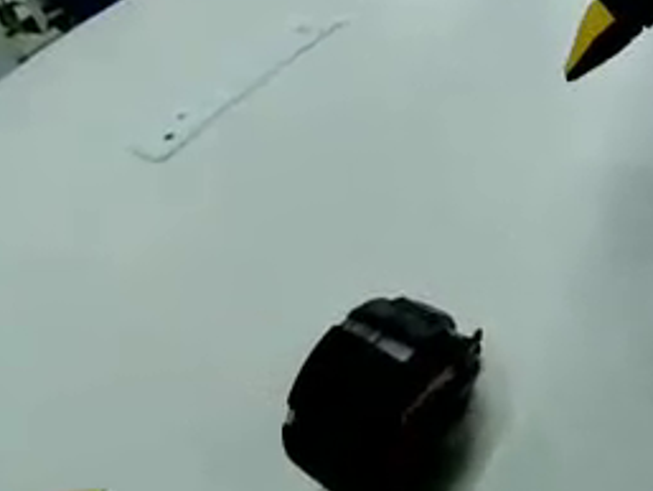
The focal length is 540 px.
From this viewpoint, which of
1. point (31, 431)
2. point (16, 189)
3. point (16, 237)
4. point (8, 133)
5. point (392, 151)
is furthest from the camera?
point (8, 133)

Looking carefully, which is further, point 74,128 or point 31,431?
point 74,128

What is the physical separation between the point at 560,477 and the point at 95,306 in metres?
0.32

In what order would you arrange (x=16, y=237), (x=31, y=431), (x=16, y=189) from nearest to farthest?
(x=31, y=431) < (x=16, y=237) < (x=16, y=189)

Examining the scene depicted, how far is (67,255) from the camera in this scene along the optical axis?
0.42 meters

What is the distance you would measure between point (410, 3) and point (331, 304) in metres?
0.48

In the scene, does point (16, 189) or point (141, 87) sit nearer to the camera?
point (16, 189)

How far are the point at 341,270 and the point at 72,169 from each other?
1.128ft

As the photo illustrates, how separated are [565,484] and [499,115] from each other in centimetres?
30.6

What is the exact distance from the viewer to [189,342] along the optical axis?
32.7 centimetres

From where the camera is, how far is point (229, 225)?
0.40m

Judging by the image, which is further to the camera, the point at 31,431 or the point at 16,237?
the point at 16,237

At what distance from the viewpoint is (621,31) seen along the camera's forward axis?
0.24 meters

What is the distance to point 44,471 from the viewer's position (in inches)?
11.00

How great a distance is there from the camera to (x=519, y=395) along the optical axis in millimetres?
254

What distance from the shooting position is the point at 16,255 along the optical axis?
437mm

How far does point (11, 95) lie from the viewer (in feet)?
2.48

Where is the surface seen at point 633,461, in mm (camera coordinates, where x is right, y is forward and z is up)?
(143, 212, -105)

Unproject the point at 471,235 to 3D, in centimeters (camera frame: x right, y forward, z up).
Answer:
(9.3, 33.8, 0.6)

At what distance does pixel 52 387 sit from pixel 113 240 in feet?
0.44

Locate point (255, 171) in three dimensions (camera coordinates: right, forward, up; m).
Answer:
(-0.059, 0.435, 0.059)

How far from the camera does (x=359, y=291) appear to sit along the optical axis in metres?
0.33

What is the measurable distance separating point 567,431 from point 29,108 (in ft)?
2.54
